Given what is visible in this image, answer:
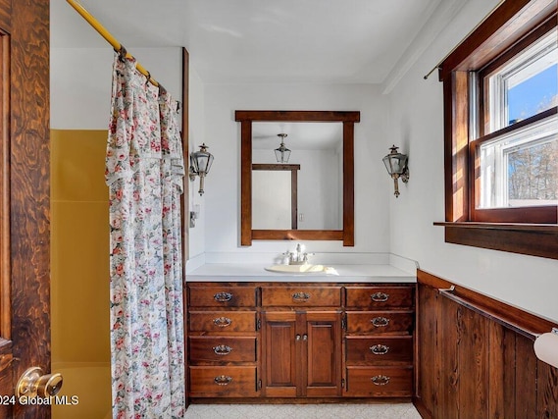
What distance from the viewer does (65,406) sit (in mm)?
2338

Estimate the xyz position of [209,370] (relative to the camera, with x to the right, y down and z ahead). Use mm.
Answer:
(-491, 1140, 2522)

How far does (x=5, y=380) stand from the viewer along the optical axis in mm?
769

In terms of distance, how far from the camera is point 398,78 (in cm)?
272

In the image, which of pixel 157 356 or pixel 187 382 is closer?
pixel 157 356

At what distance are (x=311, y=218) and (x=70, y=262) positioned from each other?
6.11 ft

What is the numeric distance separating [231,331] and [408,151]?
184cm

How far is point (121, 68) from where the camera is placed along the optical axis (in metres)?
1.71

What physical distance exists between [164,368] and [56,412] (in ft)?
2.85

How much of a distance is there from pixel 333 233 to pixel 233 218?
0.90m

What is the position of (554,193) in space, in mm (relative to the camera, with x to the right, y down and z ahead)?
(1018, -58, 1266)

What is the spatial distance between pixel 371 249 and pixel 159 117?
2.03 m

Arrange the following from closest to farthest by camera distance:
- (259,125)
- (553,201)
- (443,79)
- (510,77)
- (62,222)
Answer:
(553,201)
(510,77)
(443,79)
(62,222)
(259,125)

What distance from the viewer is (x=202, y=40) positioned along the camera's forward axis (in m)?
2.38

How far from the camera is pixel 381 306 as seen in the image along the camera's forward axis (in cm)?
247

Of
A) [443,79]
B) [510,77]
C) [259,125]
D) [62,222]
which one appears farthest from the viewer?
[259,125]

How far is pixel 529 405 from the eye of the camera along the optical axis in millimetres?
1302

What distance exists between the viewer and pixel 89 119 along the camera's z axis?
2477 mm

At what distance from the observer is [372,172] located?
3.12 metres

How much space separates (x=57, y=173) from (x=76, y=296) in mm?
852

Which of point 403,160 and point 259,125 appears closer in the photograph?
point 403,160

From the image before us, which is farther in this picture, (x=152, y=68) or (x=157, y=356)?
(x=152, y=68)

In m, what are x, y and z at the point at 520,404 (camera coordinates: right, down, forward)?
(0.95, 0.77, 1.35)
